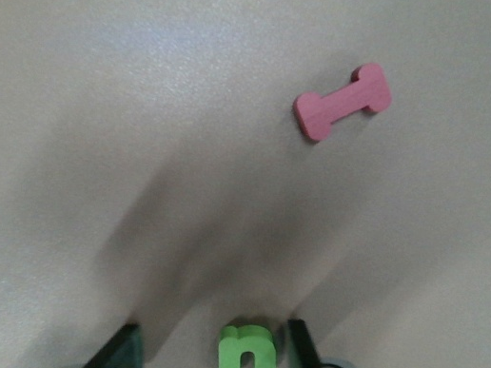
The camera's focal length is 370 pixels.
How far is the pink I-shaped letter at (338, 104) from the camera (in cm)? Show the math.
True span ~ 3.3 cm
Edges: (299, 123), (386, 81)
Span in the image = sqrt((386 - 299)**2 + (123 - 81)**2) = 97 px
Depth = focal length * true span / span in the image = 370 * 3.3 / 97 = 12.6 cm
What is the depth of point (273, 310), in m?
0.15
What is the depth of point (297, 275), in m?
0.15
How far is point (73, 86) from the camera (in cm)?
12.6
